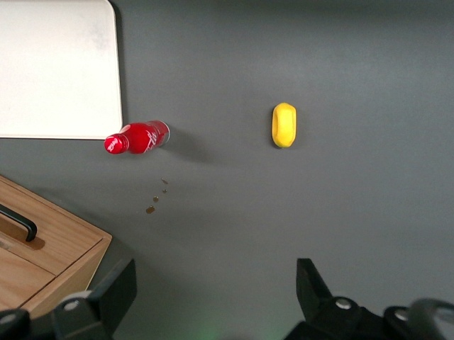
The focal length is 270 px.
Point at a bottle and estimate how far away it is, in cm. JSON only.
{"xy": [139, 137], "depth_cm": 42.5}
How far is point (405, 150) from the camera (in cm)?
53.6
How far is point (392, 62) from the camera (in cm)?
50.2
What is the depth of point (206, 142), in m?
0.55
